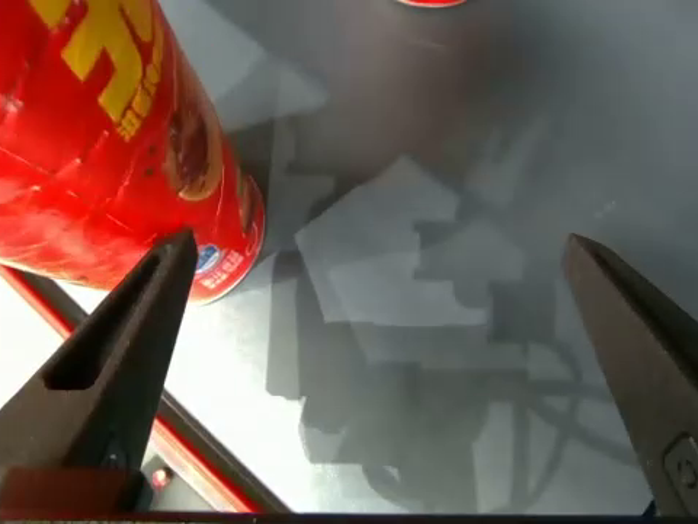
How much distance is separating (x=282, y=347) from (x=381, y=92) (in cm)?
12.5

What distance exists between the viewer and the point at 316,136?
0.219 metres

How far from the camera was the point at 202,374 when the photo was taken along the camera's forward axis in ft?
0.683

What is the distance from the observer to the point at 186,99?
10.8cm

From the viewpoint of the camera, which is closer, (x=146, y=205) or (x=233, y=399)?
(x=146, y=205)

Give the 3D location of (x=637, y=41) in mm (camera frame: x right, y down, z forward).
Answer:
(134, -103, 218)

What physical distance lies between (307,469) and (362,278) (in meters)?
0.085

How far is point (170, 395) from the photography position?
0.646ft

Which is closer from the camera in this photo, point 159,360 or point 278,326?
point 159,360

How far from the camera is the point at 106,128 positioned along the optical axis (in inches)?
3.36

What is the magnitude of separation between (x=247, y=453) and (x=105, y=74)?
0.166 meters

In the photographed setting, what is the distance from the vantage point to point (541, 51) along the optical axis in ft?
0.722

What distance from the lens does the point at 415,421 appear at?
200 millimetres

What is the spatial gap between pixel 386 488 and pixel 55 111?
0.182m

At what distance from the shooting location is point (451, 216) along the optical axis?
0.216m

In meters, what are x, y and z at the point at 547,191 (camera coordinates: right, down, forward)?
(0.091, -0.032, 0.216)

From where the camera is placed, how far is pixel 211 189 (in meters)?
0.134

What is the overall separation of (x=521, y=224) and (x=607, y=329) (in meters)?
0.124

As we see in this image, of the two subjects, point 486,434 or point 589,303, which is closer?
point 589,303

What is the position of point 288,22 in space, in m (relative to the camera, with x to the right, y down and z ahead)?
(-0.029, -0.115, 0.226)

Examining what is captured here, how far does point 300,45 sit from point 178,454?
0.616 feet
